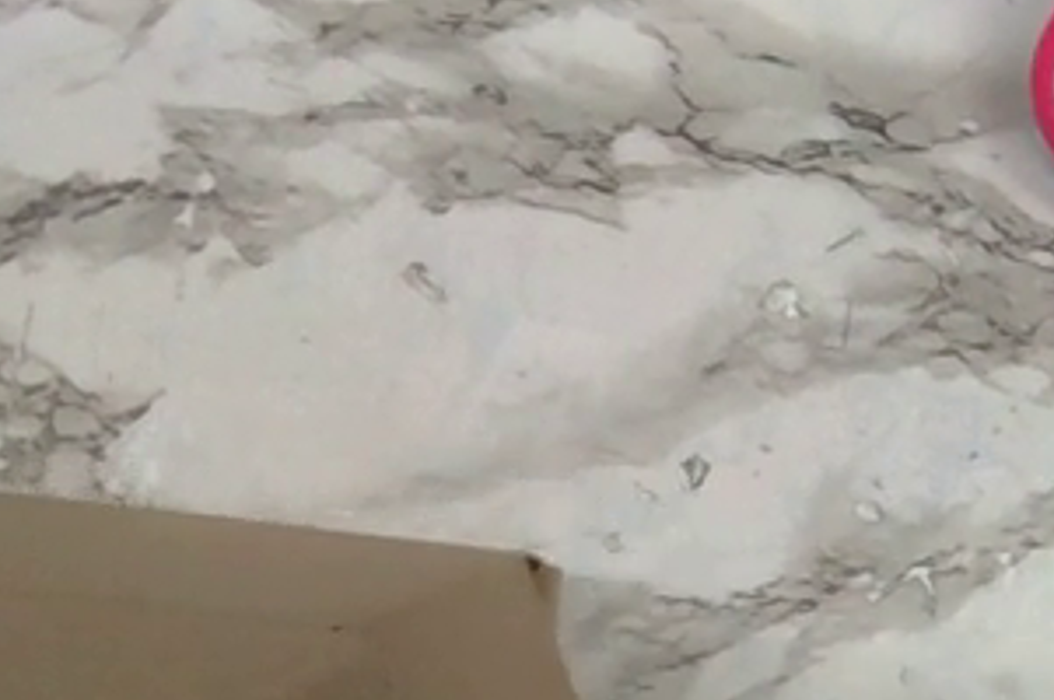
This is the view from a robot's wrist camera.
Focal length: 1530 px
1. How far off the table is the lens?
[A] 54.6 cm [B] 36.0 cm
B
